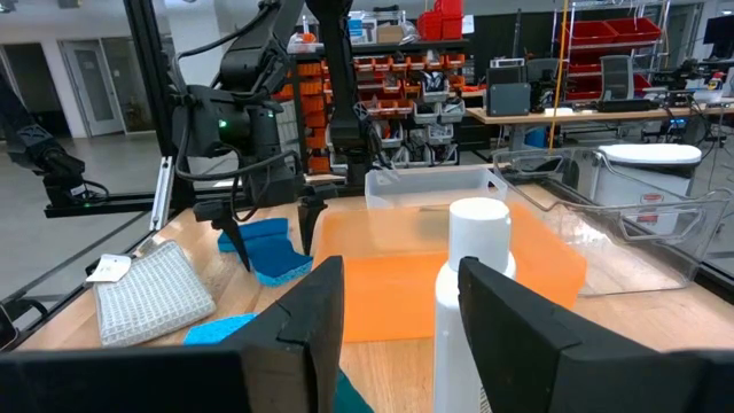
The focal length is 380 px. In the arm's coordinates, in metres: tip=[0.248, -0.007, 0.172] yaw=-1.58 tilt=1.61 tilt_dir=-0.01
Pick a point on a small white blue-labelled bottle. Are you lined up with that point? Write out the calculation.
Small white blue-labelled bottle: at (451, 342)
Where the gripper would land, going straight down: below the picture
Error right in the picture ≈ 0.021 m
Error up in the picture ≈ 0.035 m
Picture right, in the arm's axes = (cos(yaw), sin(yaw)) = (cos(-1.58), sin(-1.58)) = (-0.009, -1.000)
Picture up, in the arm's axes = (-sin(yaw), cos(yaw)) = (1.000, -0.009)
Move = error right × picture right + error up × picture up = 0.021 × (-0.009, -1.000) + 0.035 × (1.000, -0.009) = (0.035, -0.021) m
New position = tip + move = (0.248, -0.007) + (0.035, -0.021) = (0.283, -0.028) m
Length of the move = √(0.035² + (-0.021)²) = 0.041 m
Lined up (within 0.02 m)? 0.041 ≥ 0.02, so no
